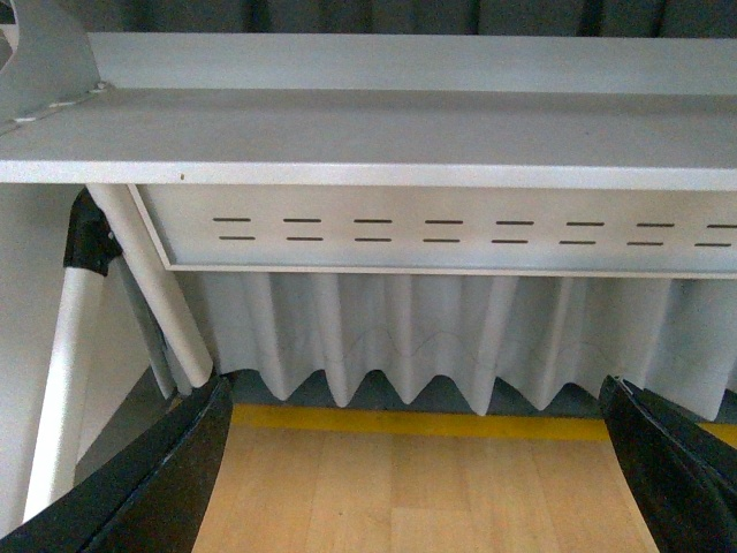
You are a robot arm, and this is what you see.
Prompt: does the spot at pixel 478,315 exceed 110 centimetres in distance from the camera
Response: Nope.

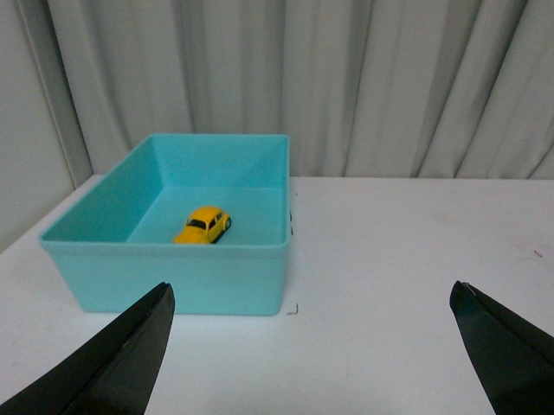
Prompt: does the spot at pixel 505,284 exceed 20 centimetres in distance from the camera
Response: Yep.

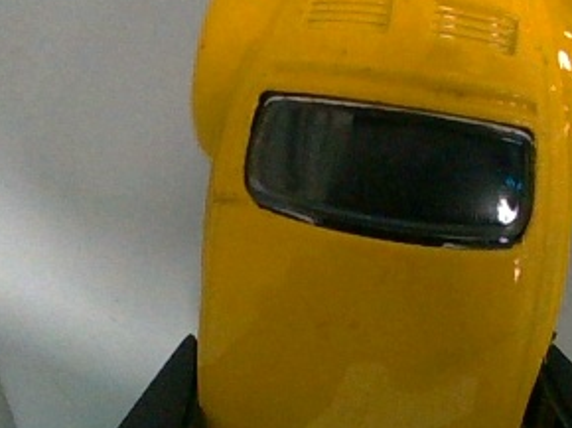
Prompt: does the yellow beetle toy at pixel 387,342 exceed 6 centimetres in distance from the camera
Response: Yep.

